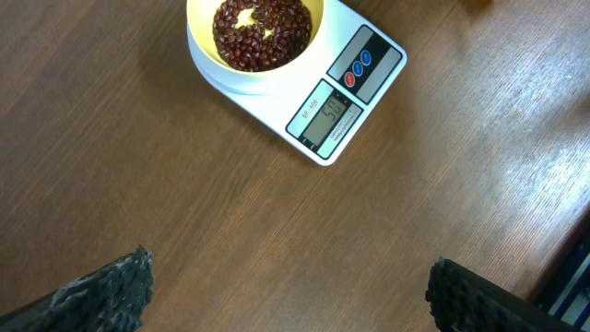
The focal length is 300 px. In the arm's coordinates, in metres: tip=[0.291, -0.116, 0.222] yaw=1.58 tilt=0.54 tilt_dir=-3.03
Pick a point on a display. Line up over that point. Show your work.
Display: at (328, 115)
Going straight down, the gripper lands at: (306, 214)
Gap right in the image ≈ 0.023 m
Gap up in the image ≈ 0.104 m
Image right, in the arm's axes = (cos(yaw), sin(yaw)) = (cos(1.58), sin(1.58)) = (-0.009, 1.000)
Image up, in the arm's axes = (-sin(yaw), cos(yaw)) = (-1.000, -0.009)
Move = gap right × image right + gap up × image up = 0.023 × (-0.009, 1.000) + 0.104 × (-1.000, -0.009) = (-0.104, 0.022) m
New position = tip + move = (0.291, -0.116) + (-0.104, 0.022) = (0.187, -0.094) m
Distance to move = √((-0.104)² + 0.022²) = 0.106 m
Lined up to begin with (within 0.02 m)? 0.106 ≥ 0.02, so no
